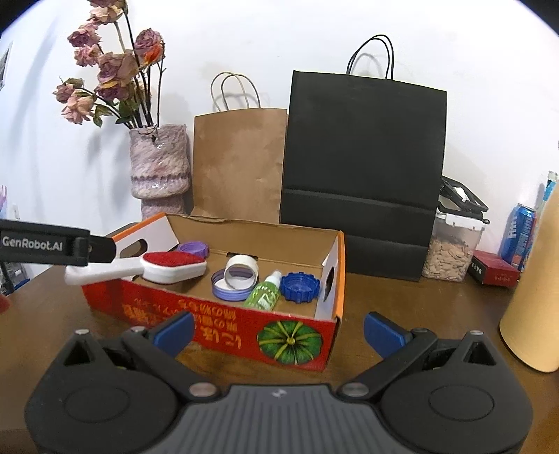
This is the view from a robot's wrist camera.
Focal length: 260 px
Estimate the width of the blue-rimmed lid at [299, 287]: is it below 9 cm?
yes
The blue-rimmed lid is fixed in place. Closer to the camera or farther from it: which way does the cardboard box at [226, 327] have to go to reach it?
farther
